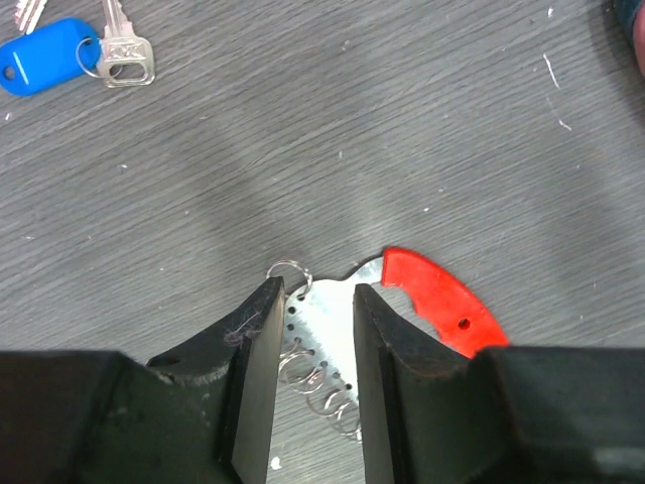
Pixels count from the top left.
- What distance separates point (308,383) from the camera?
- ~8.7 in
- Depth reading at the curved red plastic grip?
- ~8.2 in
